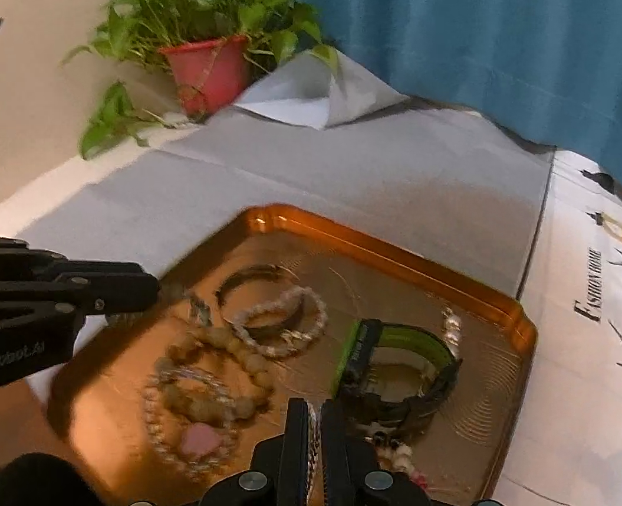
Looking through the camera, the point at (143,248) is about 31 cm away.
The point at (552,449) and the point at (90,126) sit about 74 cm from each other.
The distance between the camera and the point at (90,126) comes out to 53 cm.
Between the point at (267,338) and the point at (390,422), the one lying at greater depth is the point at (267,338).
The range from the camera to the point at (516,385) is 19 cm.
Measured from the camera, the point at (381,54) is 58 cm away.
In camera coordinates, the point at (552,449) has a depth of 16 cm.
